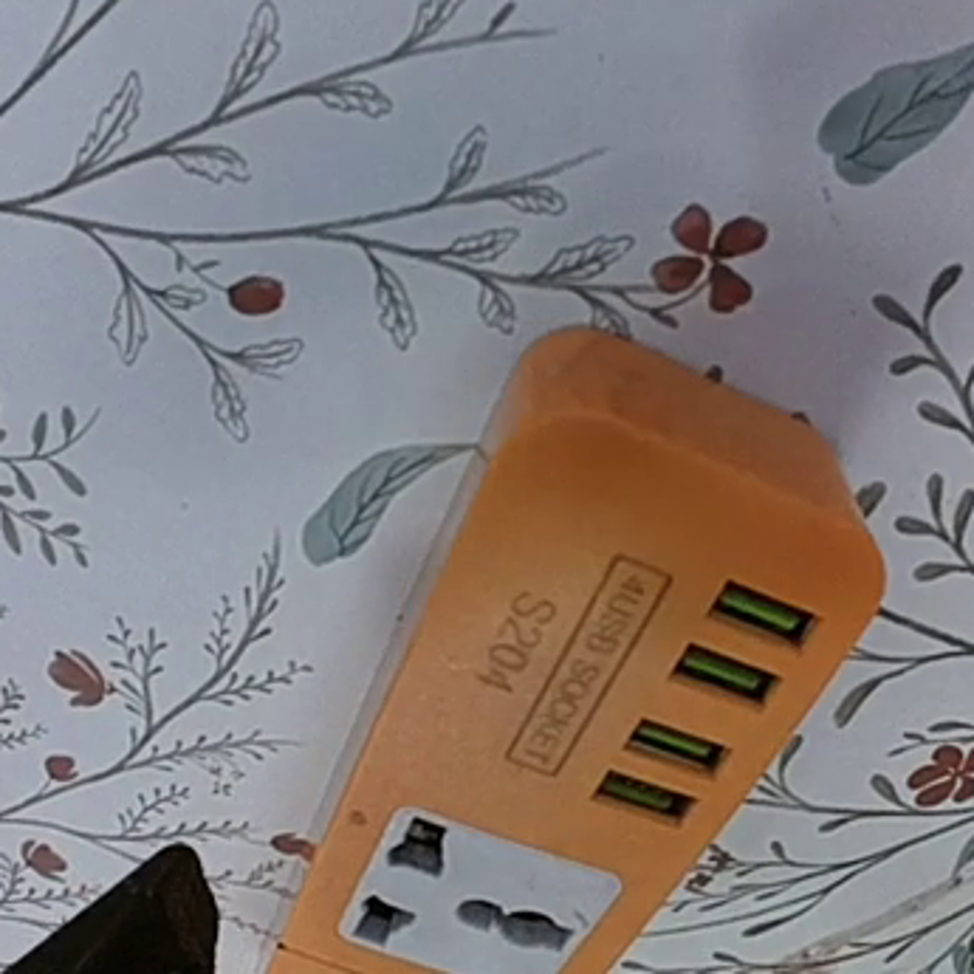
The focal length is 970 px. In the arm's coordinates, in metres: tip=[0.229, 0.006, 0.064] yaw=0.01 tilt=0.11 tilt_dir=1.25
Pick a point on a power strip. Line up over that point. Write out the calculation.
Power strip: at (650, 577)
Going straight down, the gripper lands at: (616, 763)
Offset right in the picture ≈ 0.004 m
Offset up in the picture ≈ 0.027 m
Picture right, in the arm's axes = (cos(yaw), sin(yaw)) = (cos(0.01), sin(0.01)) = (1.000, 0.010)
Picture up, in the arm's axes = (-sin(yaw), cos(yaw)) = (-0.010, 1.000)
Move = offset right * picture right + offset up * picture up = 0.004 * (1.000, 0.010) + 0.027 * (-0.010, 1.000) = (0.004, 0.027) m
Target = tip + move = (0.229, 0.006) + (0.004, 0.027) = (0.233, 0.033) m
Length of the move = sqrt(0.004^2 + 0.027^2) = 0.027 m
Already lined up (within 0.02 m)? 0.027 >= 0.02, so no
